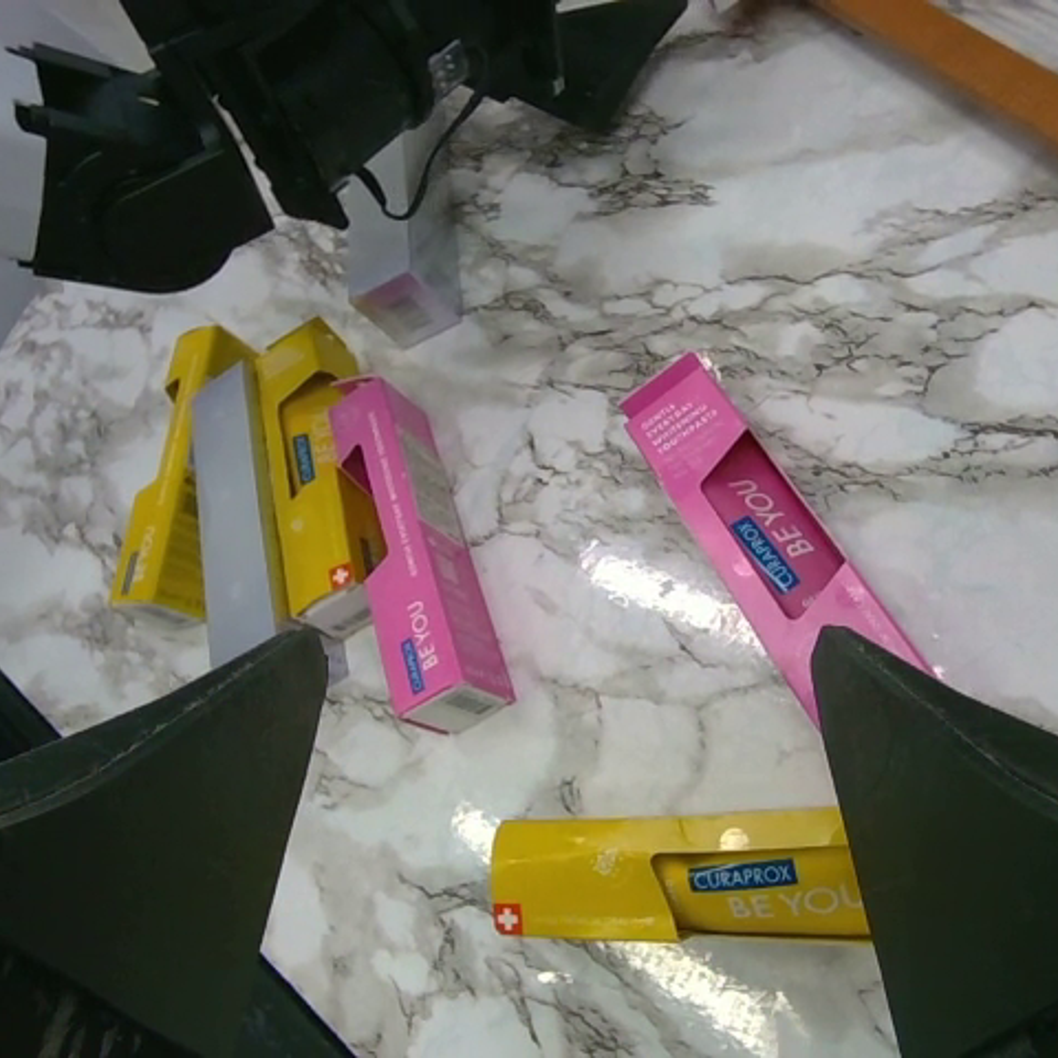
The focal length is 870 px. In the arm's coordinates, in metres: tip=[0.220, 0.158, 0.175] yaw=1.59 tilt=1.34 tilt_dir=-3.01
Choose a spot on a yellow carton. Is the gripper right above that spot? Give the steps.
Yellow carton: pixel (331, 534)
Where the gripper would land: (804, 784)
Error right in the image ~ -0.181 m
Error up in the image ~ 0.114 m
Image right, in the arm's axes = (cos(yaw), sin(yaw)) = (cos(1.59), sin(1.59)) = (-0.019, 1.000)
Image up, in the arm's axes = (-sin(yaw), cos(yaw)) = (-1.000, -0.019)
Move = error right * image right + error up * image up = -0.181 * (-0.019, 1.000) + 0.114 * (-1.000, -0.019) = (-0.111, -0.183) m
New position = tip + move = (0.220, 0.158) + (-0.111, -0.183) = (0.109, -0.025) m
Length of the move = sqrt((-0.111)**2 + (-0.183)**2) = 0.214 m
Lined up (within 0.02 m)? 0.214 >= 0.02, so no
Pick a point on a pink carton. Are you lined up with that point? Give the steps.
Pink carton: pixel (776, 556)
Where the gripper would land: (804, 784)
Error right in the image ~ 0.006 m (measured parallel to the ground, though from here the point appears left of the landing spot)
Error up in the image ~ 0.068 m
Image right, in the arm's axes = (cos(yaw), sin(yaw)) = (cos(1.59), sin(1.59)) = (-0.019, 1.000)
Image up, in the arm's axes = (-sin(yaw), cos(yaw)) = (-1.000, -0.019)
Move = error right * image right + error up * image up = 0.006 * (-0.019, 1.000) + 0.068 * (-1.000, -0.019) = (-0.068, 0.005) m
New position = tip + move = (0.220, 0.158) + (-0.068, 0.005) = (0.152, 0.163) m
Length of the move = sqrt((-0.068)**2 + 0.005**2) = 0.068 m
Lined up (within 0.02 m)? 0.068 >= 0.02, so no
